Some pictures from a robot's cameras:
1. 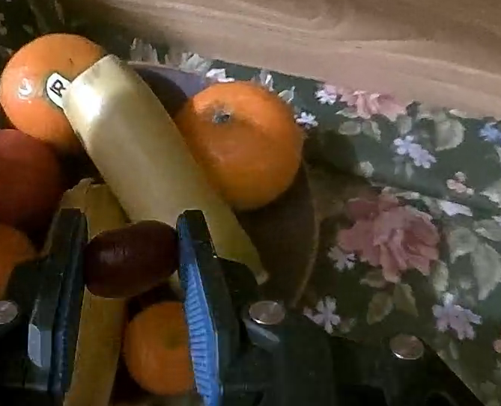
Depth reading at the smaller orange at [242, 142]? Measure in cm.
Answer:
The z-distance from the camera to the smaller orange at [242, 142] is 19 centimetres.
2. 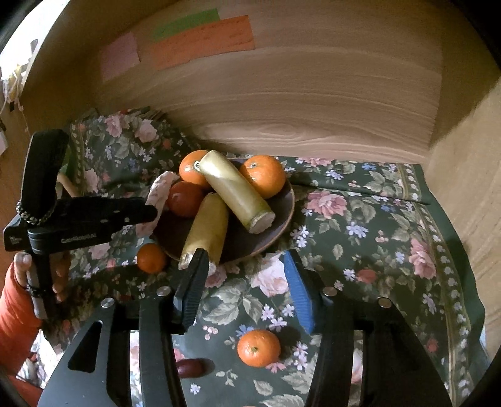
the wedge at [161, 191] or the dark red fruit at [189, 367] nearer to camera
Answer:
The nearer to the camera, of the wedge at [161, 191] and the dark red fruit at [189, 367], is the dark red fruit.
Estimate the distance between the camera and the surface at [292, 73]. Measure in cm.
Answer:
The z-distance from the camera to the surface at [292, 73] is 24 centimetres.
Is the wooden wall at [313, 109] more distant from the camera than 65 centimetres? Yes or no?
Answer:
No.
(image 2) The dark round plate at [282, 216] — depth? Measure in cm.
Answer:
The camera is separated from the dark round plate at [282, 216] by 22 centimetres.
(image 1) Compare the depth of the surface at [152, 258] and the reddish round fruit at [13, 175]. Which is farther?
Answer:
Of the surface at [152, 258] and the reddish round fruit at [13, 175], the more remote from the camera is the reddish round fruit at [13, 175].
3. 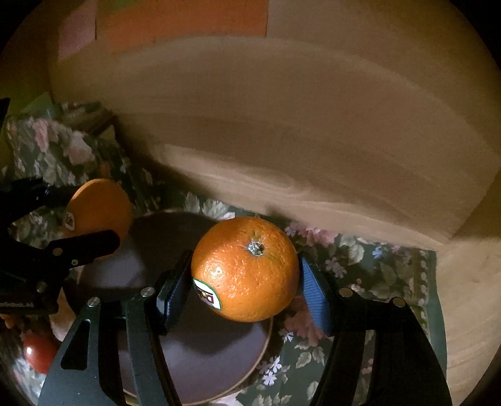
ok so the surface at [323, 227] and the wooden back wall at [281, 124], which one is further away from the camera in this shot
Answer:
Of the pair the surface at [323, 227] and the wooden back wall at [281, 124], the one farther out is the surface at [323, 227].
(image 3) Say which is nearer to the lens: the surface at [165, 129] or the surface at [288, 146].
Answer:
Between the surface at [165, 129] and the surface at [288, 146], the lens is nearest to the surface at [288, 146].
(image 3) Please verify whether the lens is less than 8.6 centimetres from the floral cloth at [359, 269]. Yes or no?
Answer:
No.
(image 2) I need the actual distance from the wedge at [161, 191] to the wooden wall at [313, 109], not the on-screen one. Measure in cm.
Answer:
The segment joining the wedge at [161, 191] and the wooden wall at [313, 109] has a length of 26 centimetres.
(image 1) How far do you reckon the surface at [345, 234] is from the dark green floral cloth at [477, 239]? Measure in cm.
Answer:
distance from the surface at [345, 234] to the dark green floral cloth at [477, 239] is roughly 8 centimetres
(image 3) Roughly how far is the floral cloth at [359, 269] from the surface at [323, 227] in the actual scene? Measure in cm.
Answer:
The distance from the floral cloth at [359, 269] to the surface at [323, 227] is 7 centimetres.
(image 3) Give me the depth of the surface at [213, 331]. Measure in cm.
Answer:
The surface at [213, 331] is at a depth of 14 centimetres.
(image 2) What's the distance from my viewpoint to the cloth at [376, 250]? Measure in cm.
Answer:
Looking through the camera, the cloth at [376, 250] is about 18 centimetres away.
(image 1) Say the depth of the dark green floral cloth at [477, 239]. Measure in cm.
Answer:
The dark green floral cloth at [477, 239] has a depth from the camera of 24 centimetres.
